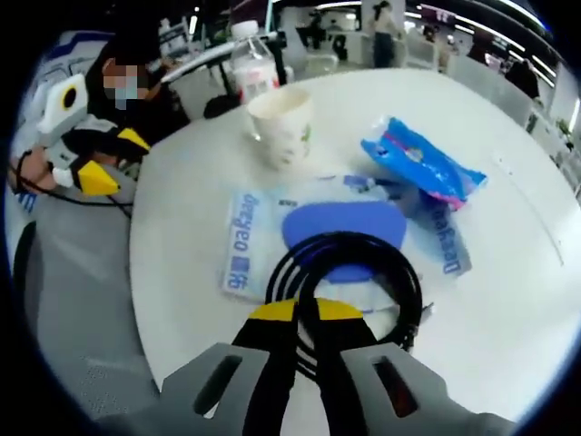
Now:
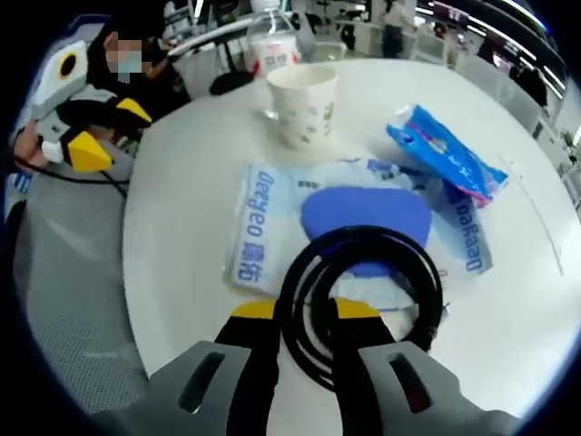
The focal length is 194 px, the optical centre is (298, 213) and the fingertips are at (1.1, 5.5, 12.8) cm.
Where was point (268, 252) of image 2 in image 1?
[252, 263]
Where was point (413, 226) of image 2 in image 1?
[388, 234]
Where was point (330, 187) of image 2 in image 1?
[309, 204]
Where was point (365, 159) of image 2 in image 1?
[341, 175]
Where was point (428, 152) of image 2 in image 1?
[404, 162]
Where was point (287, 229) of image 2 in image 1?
[269, 243]
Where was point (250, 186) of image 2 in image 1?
[235, 208]
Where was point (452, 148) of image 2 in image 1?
[428, 155]
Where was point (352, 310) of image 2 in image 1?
[333, 312]
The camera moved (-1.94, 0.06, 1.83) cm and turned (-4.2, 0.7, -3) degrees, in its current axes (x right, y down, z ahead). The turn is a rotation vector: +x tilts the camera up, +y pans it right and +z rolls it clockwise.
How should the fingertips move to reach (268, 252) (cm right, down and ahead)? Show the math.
Same point in image 1: (252, 263)
Lens distortion: small
Corrected for the turn = (252, 263) rotated by (4.2, -0.7, 3) degrees = (248, 246)
Parallax in x = 248 − 268 = -20 px
Pixels from centre = 248 − 298 = -50 px
Depth = (focal length × move right − pixels from centre × move ahead) / parallax = (194 × (-1.94) − (-50) × 1.83) / (-20) = (-376.36 − (-91.5)) / (-20) = -284.86 / (-20) = 14.2 cm
Right of the camera = (x − centre x) × depth / focal length = (268 − 298) × 14.2 / 194 = -2.2 cm
Down from the camera = (y − centre y) × depth / focal length = (252 − 213) × 14.2 / 194 = 2.9 cm
Offset = (right, down, depth) − fingertips = (-2.2, 2.9, 14.2) − (1.1, 5.5, 12.8) = (-3.3, -2.6, 1.4) cm
Between the fingers? no
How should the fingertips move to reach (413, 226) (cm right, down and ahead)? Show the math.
Same point in image 1: (388, 234)
Lens distortion: too large to triangulate
Estimated depth ≈ 13.4 cm
Right of the camera ≈ 9.1 cm
Down from the camera ≈ 1.0 cm
Offset = (right, down, depth) − fingertips = (9.1, 1.0, 13.4) − (1.1, 5.5, 12.8) = (8.0, -4.5, 0.6) cm
Between the fingers? no
